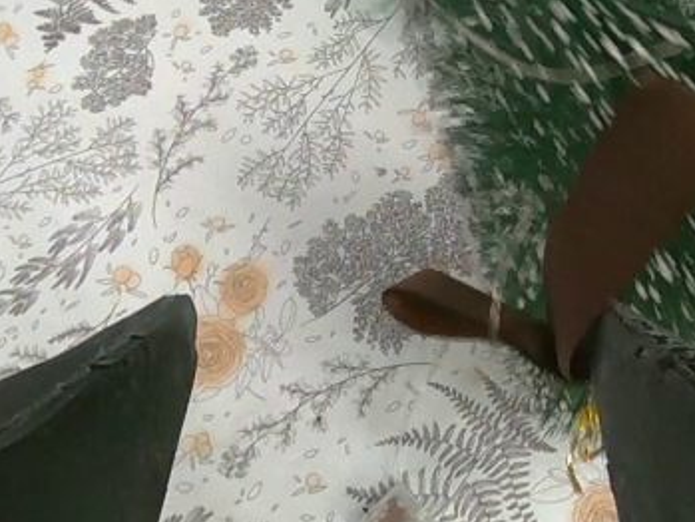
> distance from the floral-patterned tabletop @ (18, 188) to pixel (128, 58)?
A) 7 centimetres
B) 11 centimetres
B) 11 centimetres
> Estimate depth: the floral-patterned tabletop @ (18, 188).
A) 49 centimetres
B) 104 centimetres
A) 49 centimetres
> So how far away from us is pixel (128, 58) in this picture?
A) 98 centimetres
B) 51 centimetres
B) 51 centimetres
